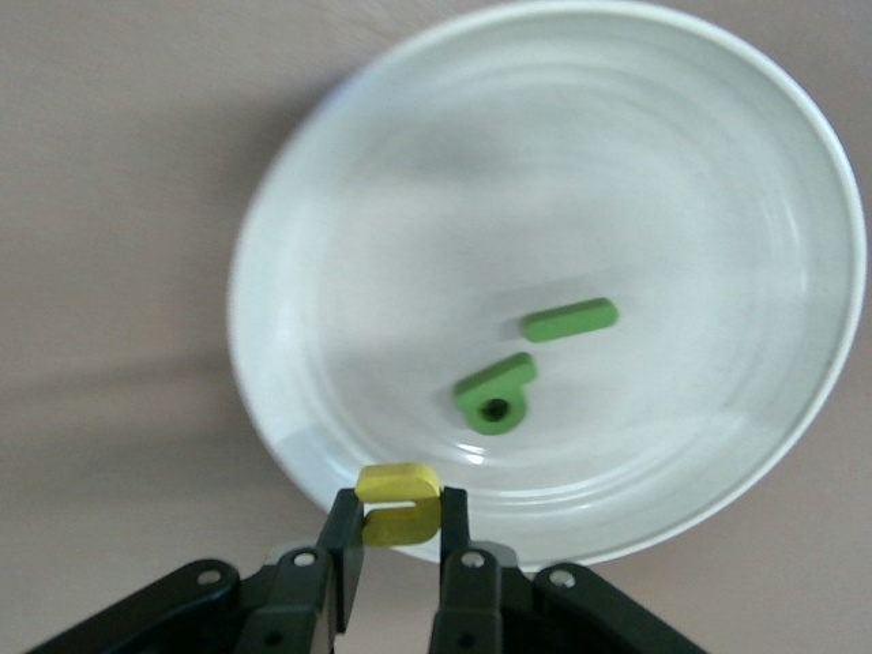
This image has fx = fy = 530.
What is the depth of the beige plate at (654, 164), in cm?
16.5
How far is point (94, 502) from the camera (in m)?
0.231
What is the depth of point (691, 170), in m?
0.165
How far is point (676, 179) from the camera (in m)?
0.166
